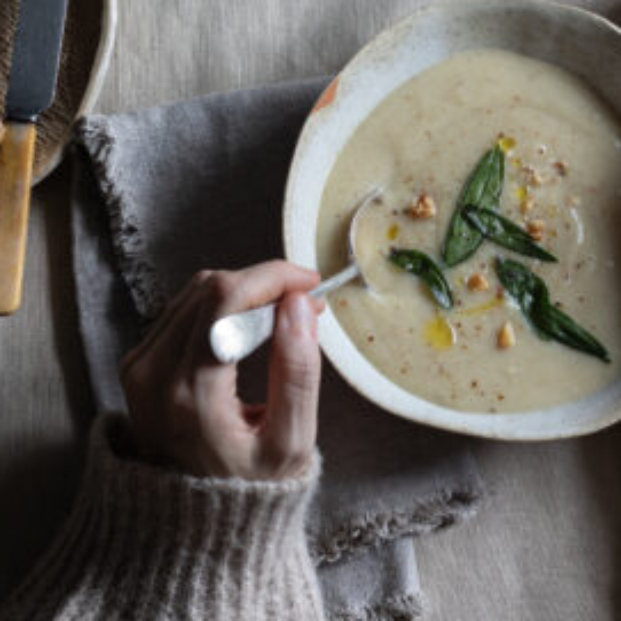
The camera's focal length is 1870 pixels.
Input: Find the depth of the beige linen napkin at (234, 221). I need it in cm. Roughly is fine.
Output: 86 centimeters
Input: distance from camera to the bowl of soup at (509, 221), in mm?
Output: 841 millimeters
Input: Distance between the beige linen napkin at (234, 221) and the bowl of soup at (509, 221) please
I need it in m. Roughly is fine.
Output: 0.13 meters
